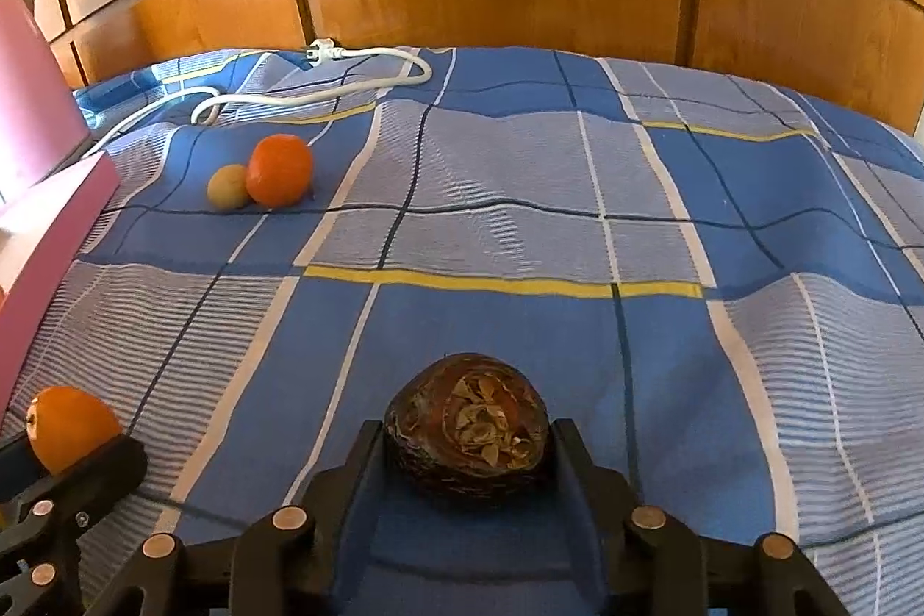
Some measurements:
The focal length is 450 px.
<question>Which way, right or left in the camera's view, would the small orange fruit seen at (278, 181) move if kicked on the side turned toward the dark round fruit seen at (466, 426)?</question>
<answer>left</answer>
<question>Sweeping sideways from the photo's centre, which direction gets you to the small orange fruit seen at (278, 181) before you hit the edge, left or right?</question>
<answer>left</answer>
